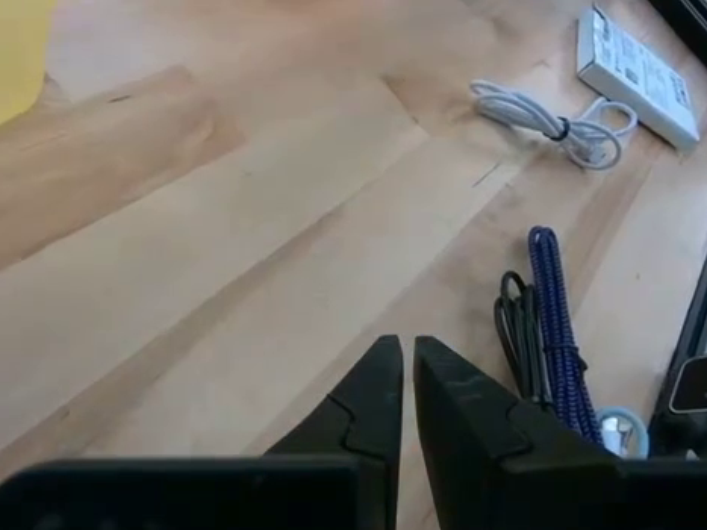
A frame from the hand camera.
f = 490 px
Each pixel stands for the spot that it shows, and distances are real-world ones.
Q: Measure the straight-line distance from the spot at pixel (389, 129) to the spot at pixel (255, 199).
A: 8.9cm
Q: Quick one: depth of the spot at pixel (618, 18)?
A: 44.7cm
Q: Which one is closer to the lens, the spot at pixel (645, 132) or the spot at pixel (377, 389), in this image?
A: The spot at pixel (377, 389)
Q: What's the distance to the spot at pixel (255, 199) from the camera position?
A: 19.8cm
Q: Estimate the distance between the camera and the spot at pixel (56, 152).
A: 17.1cm
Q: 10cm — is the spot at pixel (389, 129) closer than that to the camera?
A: No
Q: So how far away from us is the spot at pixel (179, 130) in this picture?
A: 19.6cm
